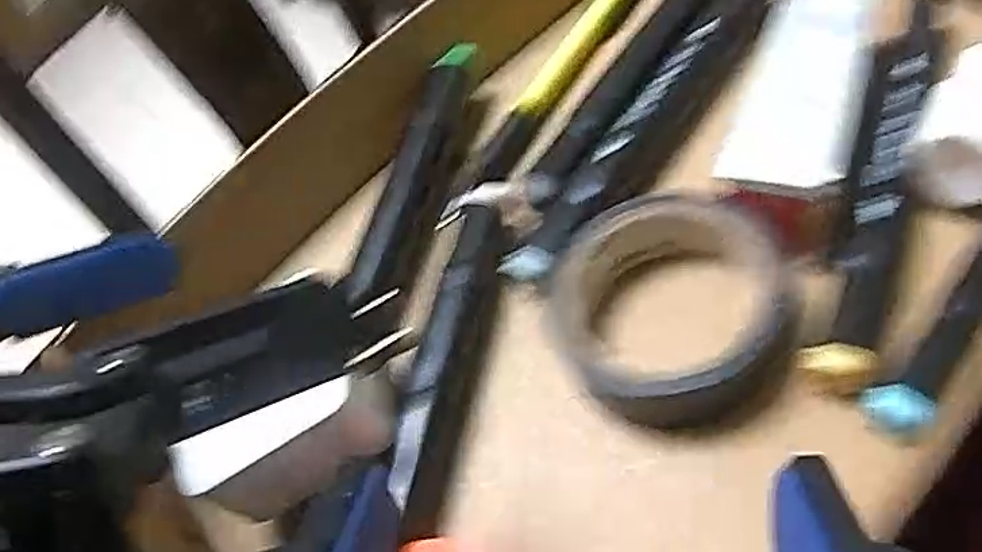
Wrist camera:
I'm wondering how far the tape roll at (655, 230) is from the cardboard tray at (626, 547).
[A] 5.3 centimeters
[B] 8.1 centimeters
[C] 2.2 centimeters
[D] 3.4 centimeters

B

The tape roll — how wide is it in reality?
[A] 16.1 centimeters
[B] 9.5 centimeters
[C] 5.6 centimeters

C

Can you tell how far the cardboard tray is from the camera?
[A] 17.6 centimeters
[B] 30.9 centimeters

A

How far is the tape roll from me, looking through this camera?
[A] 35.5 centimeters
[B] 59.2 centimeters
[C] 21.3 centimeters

C

